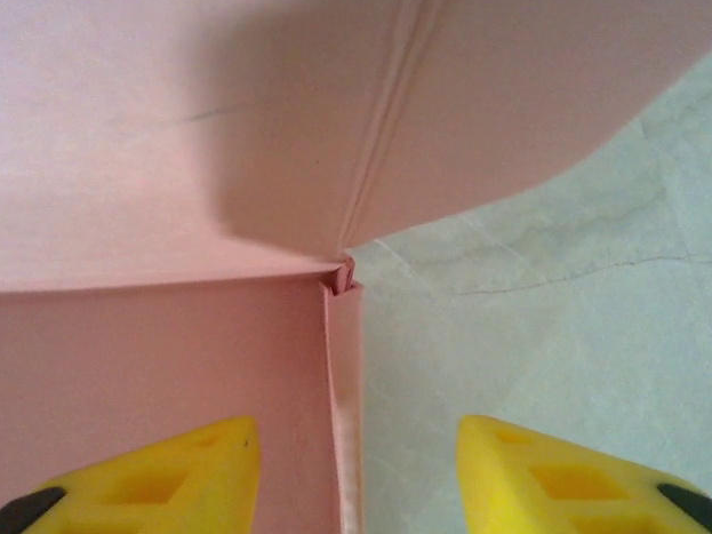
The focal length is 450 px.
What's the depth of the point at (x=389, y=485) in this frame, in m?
0.138m

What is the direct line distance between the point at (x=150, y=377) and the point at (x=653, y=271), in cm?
16.3cm

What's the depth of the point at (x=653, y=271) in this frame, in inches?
6.0in

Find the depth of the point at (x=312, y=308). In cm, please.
13.0cm

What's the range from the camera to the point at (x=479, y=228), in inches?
5.5in

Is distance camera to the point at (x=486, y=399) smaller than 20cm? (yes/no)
yes

